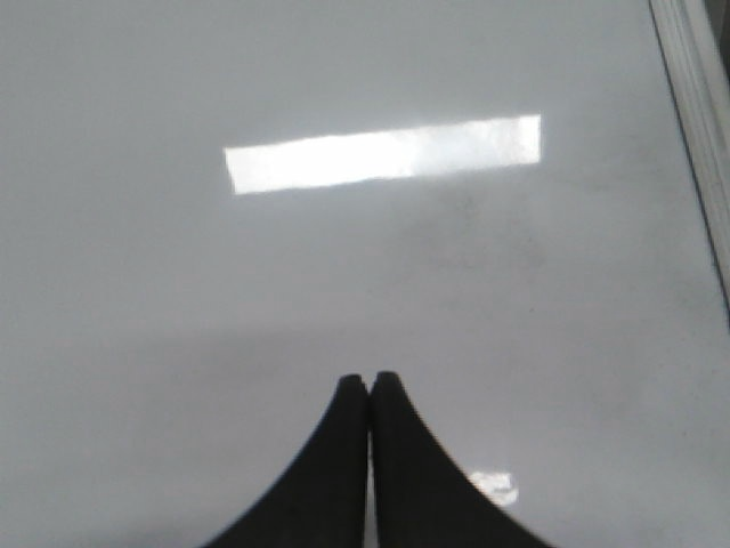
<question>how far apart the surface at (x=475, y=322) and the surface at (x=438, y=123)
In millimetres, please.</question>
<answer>72 mm or so.</answer>
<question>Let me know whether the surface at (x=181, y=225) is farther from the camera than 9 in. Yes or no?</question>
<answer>no</answer>
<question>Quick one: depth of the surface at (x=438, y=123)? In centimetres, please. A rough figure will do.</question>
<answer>Looks like 20 cm.</answer>
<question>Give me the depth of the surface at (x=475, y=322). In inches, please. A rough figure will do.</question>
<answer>Approximately 7 in.</answer>
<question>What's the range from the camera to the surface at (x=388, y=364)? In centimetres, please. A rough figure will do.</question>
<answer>About 18 cm from the camera.</answer>
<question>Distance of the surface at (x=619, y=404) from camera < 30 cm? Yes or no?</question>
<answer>yes</answer>
